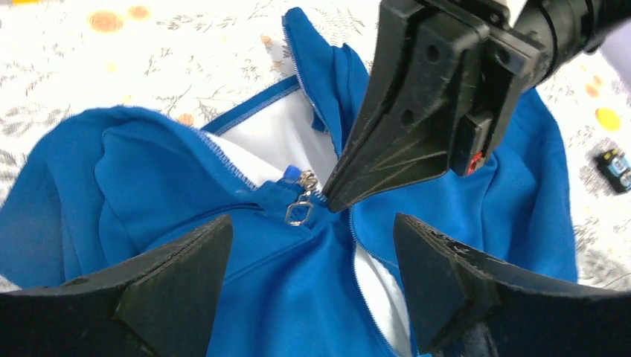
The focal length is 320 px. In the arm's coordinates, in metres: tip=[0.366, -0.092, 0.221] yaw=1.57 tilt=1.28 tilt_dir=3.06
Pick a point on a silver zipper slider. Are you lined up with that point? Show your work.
Silver zipper slider: at (307, 181)
Spot straight below the gripper: (266, 273)
Error right in the image ≈ 0.004 m
Error up in the image ≈ 0.033 m
Image right, in the arm's axes = (cos(yaw), sin(yaw)) = (cos(1.57), sin(1.57)) = (0.001, 1.000)
Image up, in the arm's axes = (-sin(yaw), cos(yaw)) = (-1.000, 0.001)
Move = error right × image right + error up × image up = 0.004 × (0.001, 1.000) + 0.033 × (-1.000, 0.001) = (-0.033, 0.004) m
Target = tip + move = (0.366, -0.092) + (-0.033, 0.004) = (0.333, -0.088) m
Distance to move = √((-0.033)² + 0.004²) = 0.033 m
Lined up (within 0.02 m)? 0.033 ≥ 0.02, so no
